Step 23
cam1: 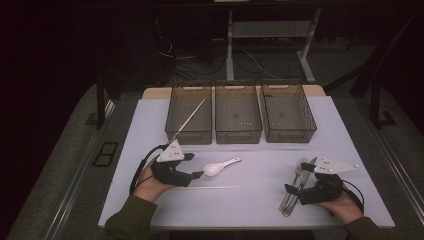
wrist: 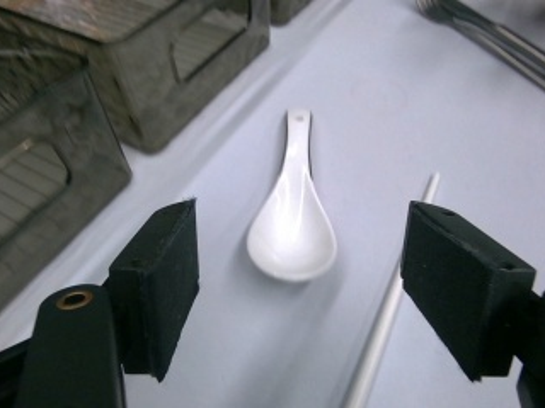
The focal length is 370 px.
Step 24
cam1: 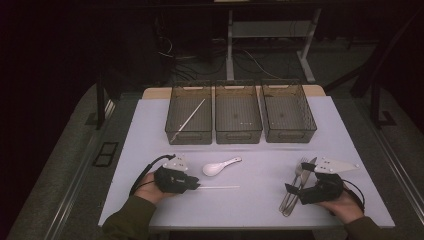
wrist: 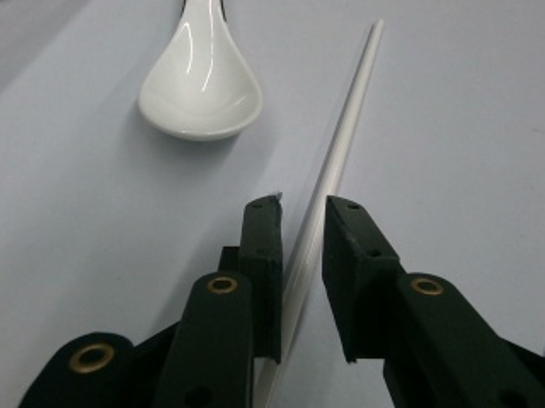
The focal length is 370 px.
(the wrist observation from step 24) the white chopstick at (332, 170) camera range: 5.6 inches.
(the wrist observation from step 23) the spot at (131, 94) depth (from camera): 7.7 inches.
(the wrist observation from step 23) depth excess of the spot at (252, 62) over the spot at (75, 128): 5.0 inches.
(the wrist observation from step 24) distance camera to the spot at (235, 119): 5.1 inches.
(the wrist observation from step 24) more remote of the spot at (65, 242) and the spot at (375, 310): The spot at (65, 242).
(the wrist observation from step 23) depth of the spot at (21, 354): 2.4 inches.
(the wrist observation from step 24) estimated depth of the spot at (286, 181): 5.4 inches.
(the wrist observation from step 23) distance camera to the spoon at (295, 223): 7.9 inches.
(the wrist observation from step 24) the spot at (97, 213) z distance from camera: 4.9 inches.
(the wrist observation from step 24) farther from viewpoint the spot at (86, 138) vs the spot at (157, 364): The spot at (86, 138).
